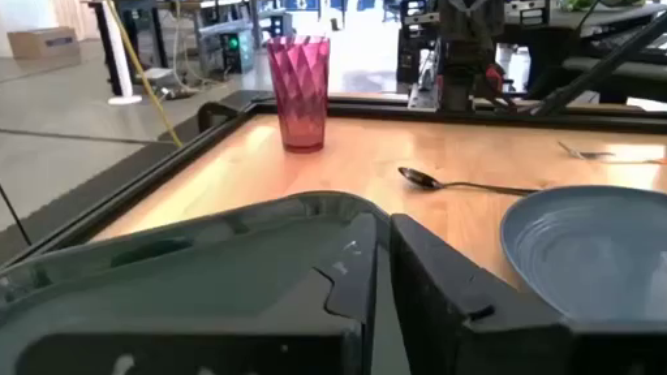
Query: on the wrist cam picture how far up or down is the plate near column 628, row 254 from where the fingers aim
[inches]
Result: It's 6.3 inches down.
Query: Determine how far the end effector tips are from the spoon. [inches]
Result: 17.1 inches, roughly.
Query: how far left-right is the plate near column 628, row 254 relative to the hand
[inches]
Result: Approximately 10.3 inches to the right.
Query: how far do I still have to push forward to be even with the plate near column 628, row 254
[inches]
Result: Roughly 9.9 inches.
